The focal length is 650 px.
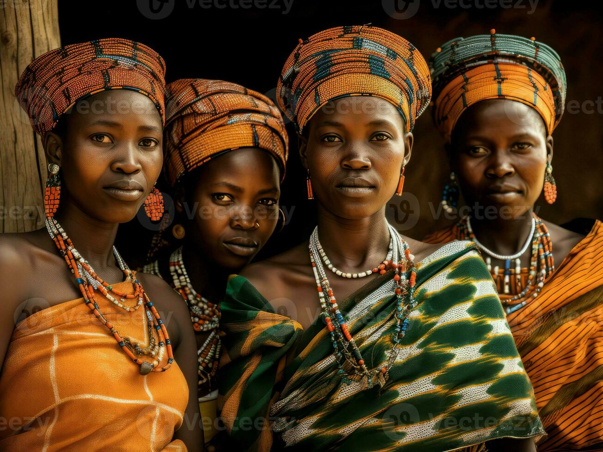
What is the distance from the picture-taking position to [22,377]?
2.00m

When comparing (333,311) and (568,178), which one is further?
(568,178)

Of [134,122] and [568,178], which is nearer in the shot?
[134,122]

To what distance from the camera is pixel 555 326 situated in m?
2.96

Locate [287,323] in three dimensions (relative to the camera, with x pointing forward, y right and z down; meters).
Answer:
(2.42, -0.05, 0.36)

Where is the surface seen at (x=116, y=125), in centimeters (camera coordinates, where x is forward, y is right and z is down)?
(223, -63, -34)

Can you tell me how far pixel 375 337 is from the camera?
240 centimetres

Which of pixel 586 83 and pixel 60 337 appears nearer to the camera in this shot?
pixel 60 337

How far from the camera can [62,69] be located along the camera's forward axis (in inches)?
90.6

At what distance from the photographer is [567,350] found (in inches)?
115

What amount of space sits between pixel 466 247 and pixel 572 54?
8.12 feet

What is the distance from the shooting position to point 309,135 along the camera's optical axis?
2601 millimetres

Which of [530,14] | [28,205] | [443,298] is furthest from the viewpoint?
[530,14]

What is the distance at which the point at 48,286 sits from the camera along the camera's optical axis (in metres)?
2.10

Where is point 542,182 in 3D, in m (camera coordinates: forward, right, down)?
(3.15, 1.17, -0.21)

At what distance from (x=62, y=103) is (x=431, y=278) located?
148 centimetres

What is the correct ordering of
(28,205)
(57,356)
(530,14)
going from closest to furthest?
(57,356)
(28,205)
(530,14)

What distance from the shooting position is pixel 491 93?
3.08m

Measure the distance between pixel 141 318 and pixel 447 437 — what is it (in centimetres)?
117

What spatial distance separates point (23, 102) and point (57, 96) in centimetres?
22

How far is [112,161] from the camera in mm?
2206

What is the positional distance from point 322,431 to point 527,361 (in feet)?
3.62

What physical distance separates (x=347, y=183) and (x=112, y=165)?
0.85 metres
